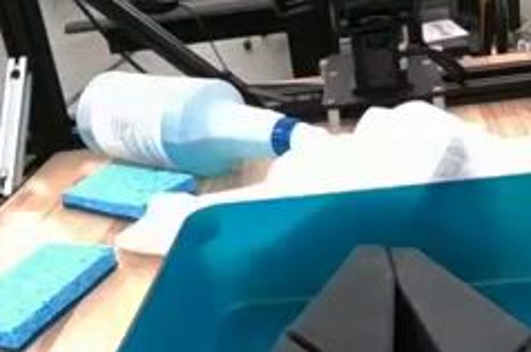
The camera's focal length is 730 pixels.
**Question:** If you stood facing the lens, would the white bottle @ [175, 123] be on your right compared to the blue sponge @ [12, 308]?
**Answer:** No.

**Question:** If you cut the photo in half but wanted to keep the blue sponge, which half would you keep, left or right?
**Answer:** Left.

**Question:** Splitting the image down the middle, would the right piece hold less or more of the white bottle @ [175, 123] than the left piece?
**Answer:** Less.

